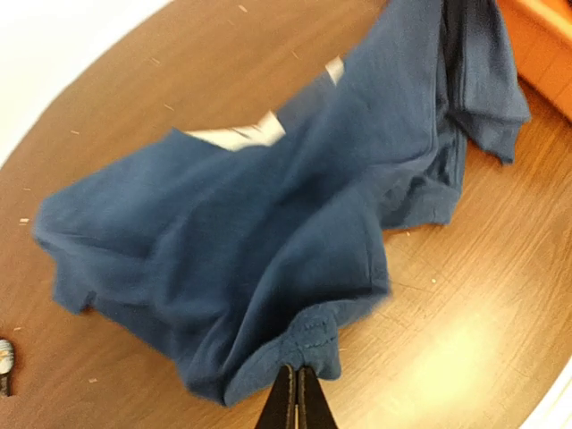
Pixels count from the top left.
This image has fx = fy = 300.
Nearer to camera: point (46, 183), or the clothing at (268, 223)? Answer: The clothing at (268, 223)
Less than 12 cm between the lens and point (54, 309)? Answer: No
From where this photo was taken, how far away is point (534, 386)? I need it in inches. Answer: 6.7 in
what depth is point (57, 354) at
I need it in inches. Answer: 9.2 in
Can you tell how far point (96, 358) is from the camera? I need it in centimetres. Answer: 22.8 cm
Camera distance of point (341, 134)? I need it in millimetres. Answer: 199 mm
